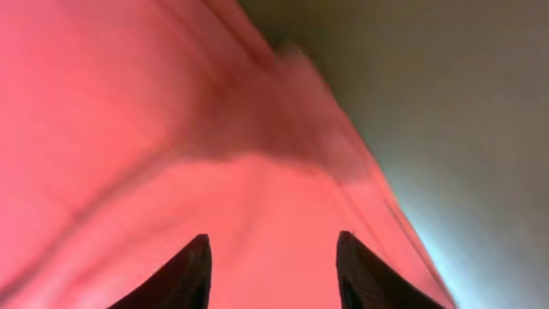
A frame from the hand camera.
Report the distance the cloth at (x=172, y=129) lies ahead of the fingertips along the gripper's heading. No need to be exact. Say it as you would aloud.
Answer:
fifty-five millimetres
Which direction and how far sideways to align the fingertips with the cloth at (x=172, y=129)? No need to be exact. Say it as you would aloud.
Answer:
left: forty-eight millimetres
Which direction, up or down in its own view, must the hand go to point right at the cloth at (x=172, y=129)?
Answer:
up
